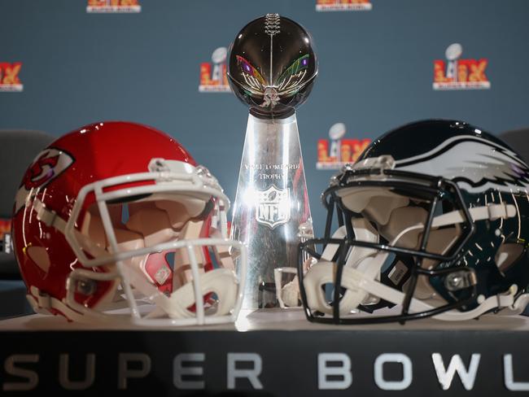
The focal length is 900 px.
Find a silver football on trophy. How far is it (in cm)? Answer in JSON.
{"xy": [273, 66], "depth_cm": 157.4}
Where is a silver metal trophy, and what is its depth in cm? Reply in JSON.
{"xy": [272, 148], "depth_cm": 163.7}
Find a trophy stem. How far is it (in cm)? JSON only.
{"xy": [270, 204], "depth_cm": 160.7}
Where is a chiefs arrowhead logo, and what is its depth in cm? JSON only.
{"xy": [41, 173], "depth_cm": 136.8}
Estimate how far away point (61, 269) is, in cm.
132.8
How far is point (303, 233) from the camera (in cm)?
160.6
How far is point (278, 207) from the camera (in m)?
1.605
